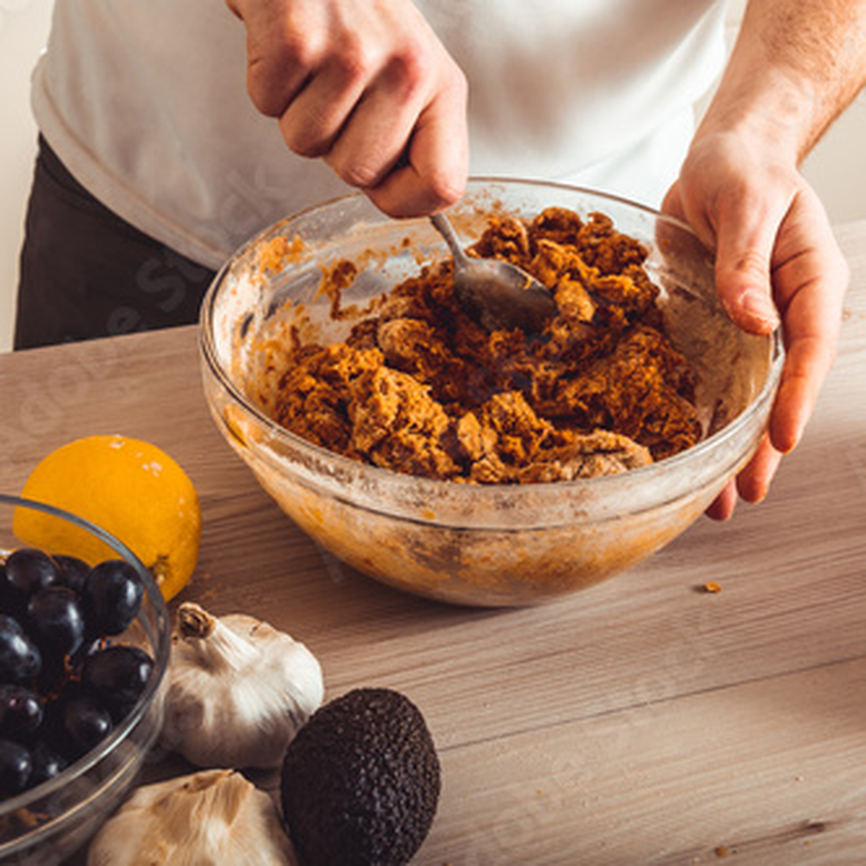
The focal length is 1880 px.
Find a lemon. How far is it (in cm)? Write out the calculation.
Location: (115, 505)
Endpoints: (27, 479), (198, 534)
Size in the image = √((198 − 27)² + (534 − 479)²) = 180 px
Actual size ≈ 7.9 cm
Distance from the camera = focal length × actual size ÷ size in the image = 1880 × 7.9 ÷ 180 = 82.5 cm
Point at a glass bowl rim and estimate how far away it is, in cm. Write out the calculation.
Location: (448, 485)
Endpoints: (198, 339), (776, 391)
Size in the image = √((776 − 198)² + (391 − 339)²) = 580 px
Actual size ≈ 24.8 cm
Distance from the camera = focal length × actual size ÷ size in the image = 1880 × 24.8 ÷ 580 = 80.4 cm
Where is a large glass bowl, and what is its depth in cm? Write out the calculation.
Location: (472, 513)
Endpoints: (201, 347), (742, 461)
Size in the image = √((742 − 201)² + (461 − 347)²) = 553 px
Actual size ≈ 23.7 cm
Distance from the camera = focal length × actual size ÷ size in the image = 1880 × 23.7 ÷ 553 = 80.6 cm
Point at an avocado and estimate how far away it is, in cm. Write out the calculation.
Location: (360, 781)
Endpoints: (334, 864), (391, 690)
Size in the image = √((391 − 334)² + (864 − 690)²) = 183 px
Actual size ≈ 7.0 cm
Distance from the camera = focal length × actual size ÷ size in the image = 1880 × 7.0 ÷ 183 = 71.9 cm
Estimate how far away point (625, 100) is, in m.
1.129
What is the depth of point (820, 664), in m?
0.835
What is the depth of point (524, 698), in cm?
81.7
